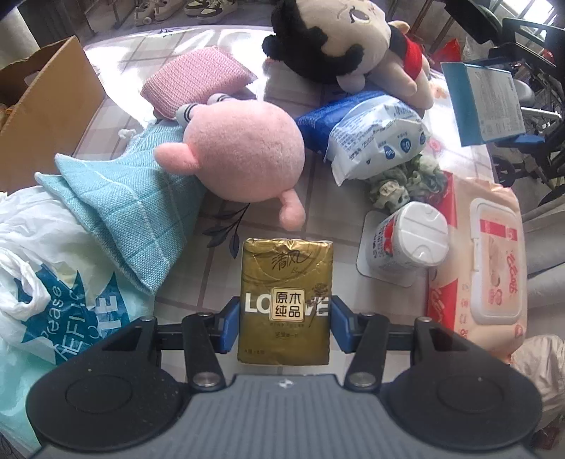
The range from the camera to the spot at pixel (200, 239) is twenty-two centimetres.
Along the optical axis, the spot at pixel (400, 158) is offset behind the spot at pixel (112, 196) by eight centimetres.
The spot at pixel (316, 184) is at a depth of twenty-four centimetres.
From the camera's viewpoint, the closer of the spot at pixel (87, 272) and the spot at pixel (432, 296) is the spot at pixel (87, 272).
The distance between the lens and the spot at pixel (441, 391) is five centimetres.
